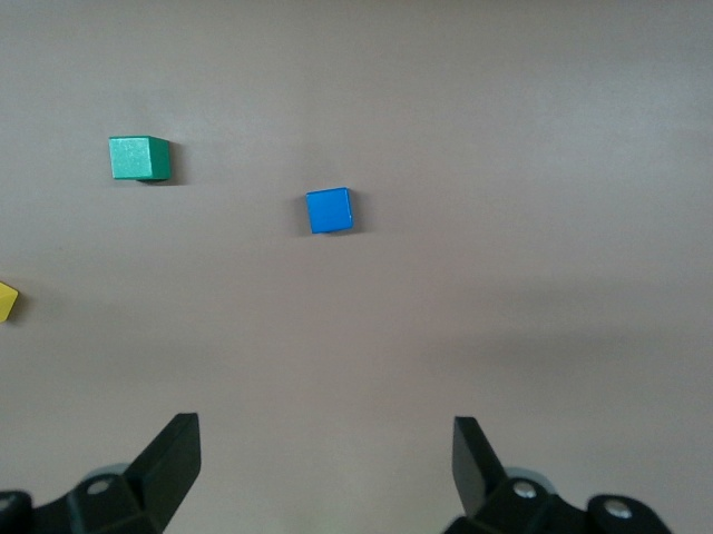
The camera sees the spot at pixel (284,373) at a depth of 60.0 centimeters.
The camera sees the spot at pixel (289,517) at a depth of 63.8 centimeters.
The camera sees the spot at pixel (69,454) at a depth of 62.6 centimeters.
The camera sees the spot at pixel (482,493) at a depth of 11.7 centimeters.
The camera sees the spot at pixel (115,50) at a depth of 53.4 centimeters.
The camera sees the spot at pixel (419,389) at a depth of 60.1 centimeters.
